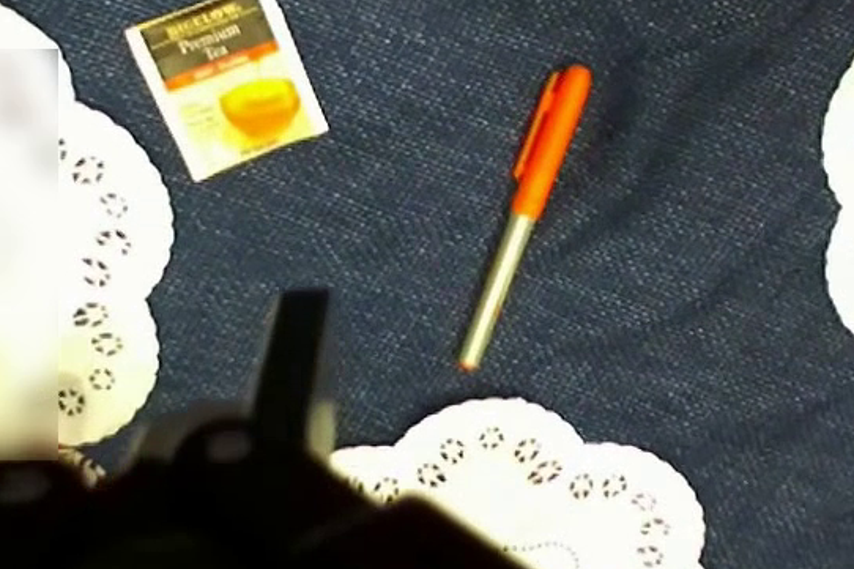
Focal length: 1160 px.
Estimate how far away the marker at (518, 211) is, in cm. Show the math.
True size ≈ 13.6 cm
Opposite edges: (459, 362), (576, 65)
Size in pixels = √((576 − 459)² + (362 − 65)²) = 319 px
Distance = focal length × true size / size in pixels = 1160 × 13.6 / 319 = 49.5 cm
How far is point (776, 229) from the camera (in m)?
0.501
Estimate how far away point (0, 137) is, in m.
0.436
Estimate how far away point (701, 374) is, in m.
0.520
